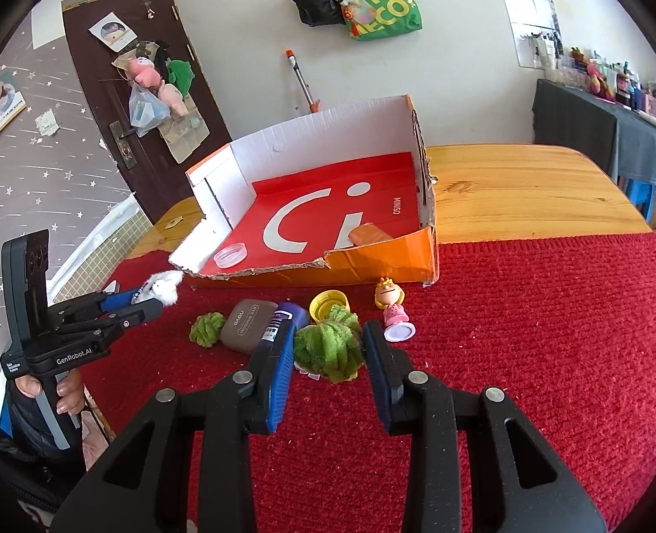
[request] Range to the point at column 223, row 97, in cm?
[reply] 117.2 cm.
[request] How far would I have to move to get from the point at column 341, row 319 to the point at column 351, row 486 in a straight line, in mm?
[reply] 95 mm.
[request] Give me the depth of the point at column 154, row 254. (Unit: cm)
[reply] 40.3 cm.
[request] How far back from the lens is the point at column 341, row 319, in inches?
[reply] 4.8 in.
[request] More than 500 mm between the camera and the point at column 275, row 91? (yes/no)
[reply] Yes.
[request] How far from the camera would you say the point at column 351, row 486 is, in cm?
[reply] 10.2 cm.
